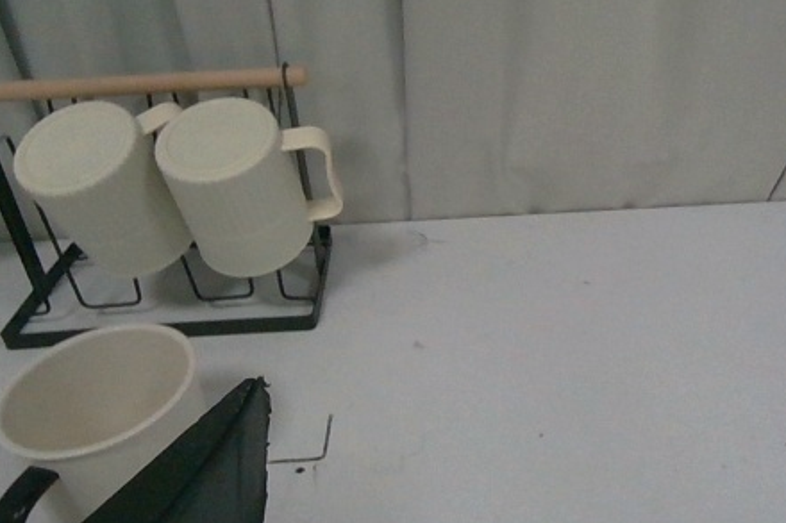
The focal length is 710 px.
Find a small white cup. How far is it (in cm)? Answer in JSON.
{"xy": [109, 393], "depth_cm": 39.6}
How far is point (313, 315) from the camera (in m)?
0.519
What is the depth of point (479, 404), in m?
0.453
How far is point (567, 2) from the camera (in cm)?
53.2
